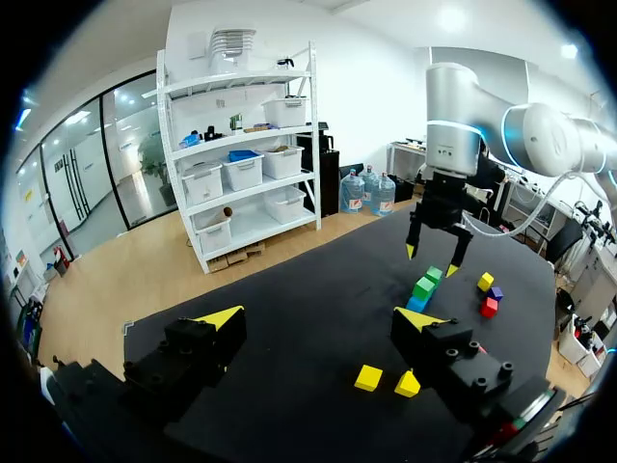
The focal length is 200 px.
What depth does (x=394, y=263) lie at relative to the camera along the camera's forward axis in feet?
1.532

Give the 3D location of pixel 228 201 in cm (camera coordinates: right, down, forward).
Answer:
(-63.0, -24.4, 131.7)

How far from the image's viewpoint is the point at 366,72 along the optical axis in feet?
6.133

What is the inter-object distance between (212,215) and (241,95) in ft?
3.498

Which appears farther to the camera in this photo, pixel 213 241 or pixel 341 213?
pixel 341 213

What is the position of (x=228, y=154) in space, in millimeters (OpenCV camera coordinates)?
(-770, -695, 1526)

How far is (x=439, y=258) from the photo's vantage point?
1.550 feet

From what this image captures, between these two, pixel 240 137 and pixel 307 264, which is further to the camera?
pixel 240 137

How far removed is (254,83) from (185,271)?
5.572 feet

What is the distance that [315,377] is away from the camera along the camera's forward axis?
9.96 inches

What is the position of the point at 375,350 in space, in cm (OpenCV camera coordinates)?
(9.5, 18.9, 28.7)

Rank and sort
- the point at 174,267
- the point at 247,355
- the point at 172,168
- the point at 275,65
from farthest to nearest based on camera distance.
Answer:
the point at 174,267 > the point at 275,65 > the point at 172,168 > the point at 247,355

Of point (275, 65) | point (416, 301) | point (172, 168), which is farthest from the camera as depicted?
point (275, 65)

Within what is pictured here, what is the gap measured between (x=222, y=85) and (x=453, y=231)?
173.3cm

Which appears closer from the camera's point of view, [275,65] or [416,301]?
[416,301]

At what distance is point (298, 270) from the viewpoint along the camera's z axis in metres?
0.458

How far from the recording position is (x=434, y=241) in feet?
1.769

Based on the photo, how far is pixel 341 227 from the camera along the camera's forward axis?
6.468ft

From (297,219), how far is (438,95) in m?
1.617

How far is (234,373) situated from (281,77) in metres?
1.740

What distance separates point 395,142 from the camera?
8.183 ft

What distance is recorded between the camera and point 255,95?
1430mm

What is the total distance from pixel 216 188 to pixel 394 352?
4.519ft
